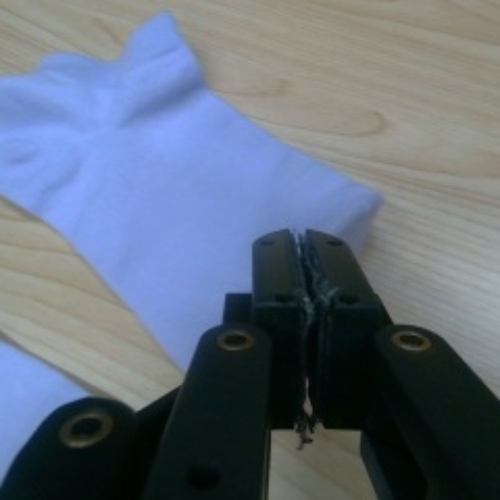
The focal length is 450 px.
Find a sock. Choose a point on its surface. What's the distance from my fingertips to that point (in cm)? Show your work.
Where the fingertips would meet: pixel (287, 276), depth: about 11.2 cm
Sock: pixel (117, 151), depth: about 17.7 cm
Forward = object depth - fingertip depth = 17.7 - 11.2 = 6.5 cm
Right of the fingertips: about -6.1 cm
Down from the fingertips: about -4.5 cm
Distance = sqrt(forward^2 + right^2 + down^2) = sqrt(6.5^2 + (-6.1)^2 + (-4.5)^2) = 10.0 cm
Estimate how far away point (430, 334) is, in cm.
7.3
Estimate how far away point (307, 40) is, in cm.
19.1
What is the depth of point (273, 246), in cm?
9.7
